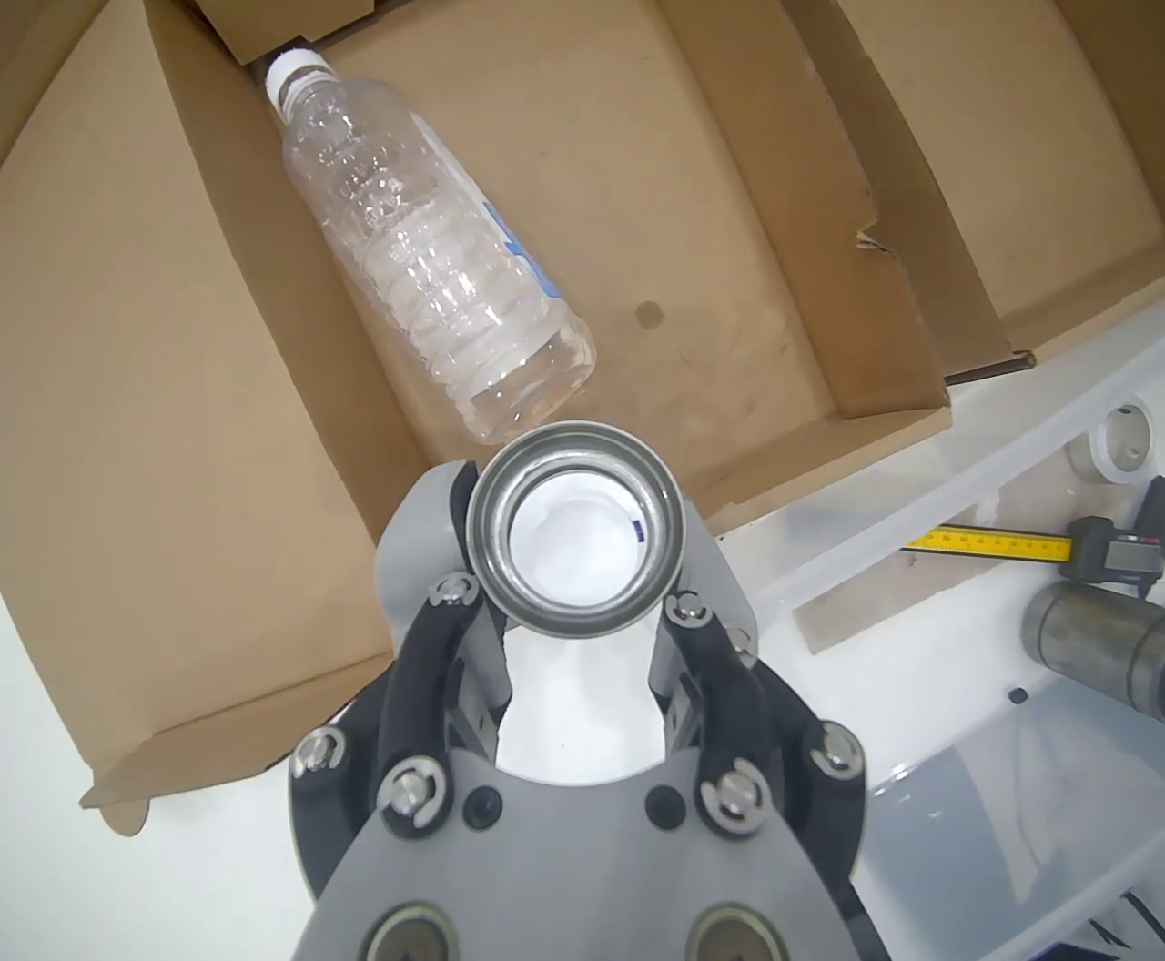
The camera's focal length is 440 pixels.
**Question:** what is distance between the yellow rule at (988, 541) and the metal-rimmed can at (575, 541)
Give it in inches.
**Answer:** Roughly 9.6 in

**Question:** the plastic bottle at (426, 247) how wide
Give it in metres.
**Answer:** Roughly 0.060 m

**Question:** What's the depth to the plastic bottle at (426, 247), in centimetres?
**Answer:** Roughly 15.8 cm

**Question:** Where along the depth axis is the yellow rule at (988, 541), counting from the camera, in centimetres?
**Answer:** Roughly 21.7 cm

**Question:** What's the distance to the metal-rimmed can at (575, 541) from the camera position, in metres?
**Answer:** Roughly 0.103 m

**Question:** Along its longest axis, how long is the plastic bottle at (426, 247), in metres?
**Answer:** Roughly 0.188 m

